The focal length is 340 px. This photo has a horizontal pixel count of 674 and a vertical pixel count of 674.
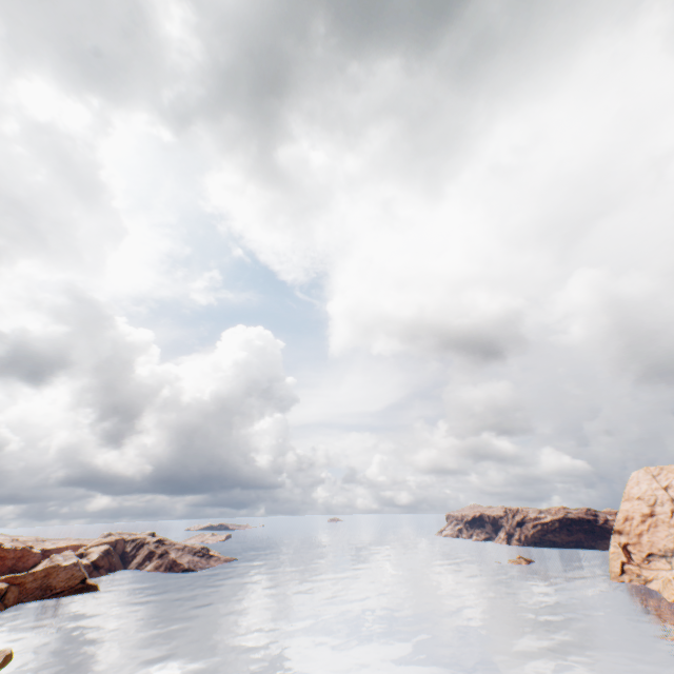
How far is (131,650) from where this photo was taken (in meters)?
53.5

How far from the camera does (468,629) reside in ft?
192

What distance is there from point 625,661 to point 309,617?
1981 inches

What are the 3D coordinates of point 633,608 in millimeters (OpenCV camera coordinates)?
(59049, 54015, 67125)

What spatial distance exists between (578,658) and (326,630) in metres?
38.4

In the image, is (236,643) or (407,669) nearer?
(407,669)

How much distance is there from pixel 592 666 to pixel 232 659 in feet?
164

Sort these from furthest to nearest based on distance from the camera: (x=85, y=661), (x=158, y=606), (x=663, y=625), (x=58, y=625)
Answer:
(x=158, y=606) > (x=58, y=625) > (x=663, y=625) > (x=85, y=661)

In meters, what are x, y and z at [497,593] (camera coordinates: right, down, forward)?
(37.77, 60.30, 79.25)

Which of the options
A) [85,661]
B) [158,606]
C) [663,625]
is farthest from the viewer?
[158,606]

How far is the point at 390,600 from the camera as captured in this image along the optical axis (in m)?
75.6

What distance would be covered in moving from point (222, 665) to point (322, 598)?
3596 centimetres

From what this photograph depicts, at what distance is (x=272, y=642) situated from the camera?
5500 centimetres

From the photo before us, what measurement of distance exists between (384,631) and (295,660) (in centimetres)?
1793

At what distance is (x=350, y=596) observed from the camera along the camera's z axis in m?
79.5

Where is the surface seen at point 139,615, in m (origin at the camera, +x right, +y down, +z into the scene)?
(-40.94, 57.76, 69.88)

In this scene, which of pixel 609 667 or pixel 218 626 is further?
pixel 218 626

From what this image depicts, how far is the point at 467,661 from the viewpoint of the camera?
155ft

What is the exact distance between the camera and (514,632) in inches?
2234

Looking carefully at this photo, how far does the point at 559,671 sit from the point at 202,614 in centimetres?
6381

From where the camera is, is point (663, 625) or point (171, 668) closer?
point (171, 668)

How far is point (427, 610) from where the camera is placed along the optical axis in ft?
225

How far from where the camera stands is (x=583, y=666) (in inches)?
1783
